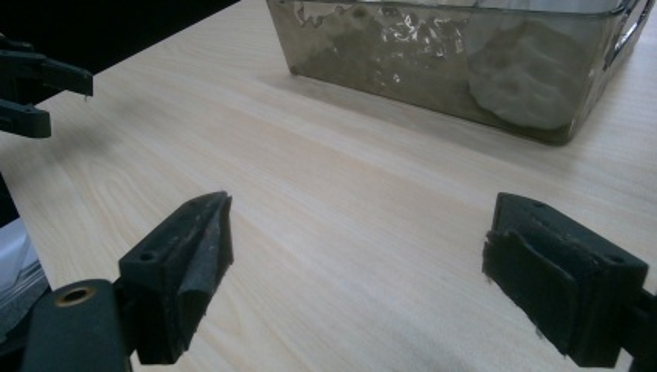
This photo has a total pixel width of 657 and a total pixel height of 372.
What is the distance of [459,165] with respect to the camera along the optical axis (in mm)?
209

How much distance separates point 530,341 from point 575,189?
9.0 cm

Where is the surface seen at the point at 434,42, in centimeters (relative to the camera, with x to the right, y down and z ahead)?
(6.7, -8.9, 20.9)

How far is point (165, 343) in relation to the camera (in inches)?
2.64

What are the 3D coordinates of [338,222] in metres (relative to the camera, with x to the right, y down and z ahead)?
(0.006, 0.022, 0.200)

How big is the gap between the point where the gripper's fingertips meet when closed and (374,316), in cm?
7.1

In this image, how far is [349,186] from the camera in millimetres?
219

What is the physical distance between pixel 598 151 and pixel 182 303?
22.7 cm

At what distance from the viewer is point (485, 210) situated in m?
0.18

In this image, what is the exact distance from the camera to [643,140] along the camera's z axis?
19.0 centimetres

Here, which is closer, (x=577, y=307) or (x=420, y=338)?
(x=577, y=307)

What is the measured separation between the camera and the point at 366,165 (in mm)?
229

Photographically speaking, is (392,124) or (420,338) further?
(392,124)

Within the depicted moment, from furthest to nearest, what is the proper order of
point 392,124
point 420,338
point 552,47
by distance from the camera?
point 392,124 → point 552,47 → point 420,338

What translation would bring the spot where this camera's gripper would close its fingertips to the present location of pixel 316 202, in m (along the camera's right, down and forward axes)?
(-0.016, 0.004, 0.103)

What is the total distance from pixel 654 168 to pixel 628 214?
3.8cm

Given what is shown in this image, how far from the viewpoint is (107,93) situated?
428 mm

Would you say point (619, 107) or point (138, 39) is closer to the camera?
point (619, 107)

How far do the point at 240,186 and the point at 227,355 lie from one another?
4.60 inches

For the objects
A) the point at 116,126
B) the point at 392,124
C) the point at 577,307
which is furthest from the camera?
the point at 116,126

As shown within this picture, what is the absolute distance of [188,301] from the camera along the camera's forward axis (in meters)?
0.07

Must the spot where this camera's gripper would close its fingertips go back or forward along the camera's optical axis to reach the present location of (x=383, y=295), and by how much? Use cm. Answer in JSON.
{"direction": "forward", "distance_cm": 5.0}

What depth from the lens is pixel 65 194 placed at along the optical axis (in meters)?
0.29

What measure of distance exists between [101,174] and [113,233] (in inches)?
3.45

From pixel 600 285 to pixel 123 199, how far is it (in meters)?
0.29

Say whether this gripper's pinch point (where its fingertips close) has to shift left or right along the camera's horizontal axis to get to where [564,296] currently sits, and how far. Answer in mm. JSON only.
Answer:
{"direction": "right", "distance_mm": 41}

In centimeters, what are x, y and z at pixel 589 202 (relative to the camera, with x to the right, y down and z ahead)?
(13.4, 0.8, 17.1)
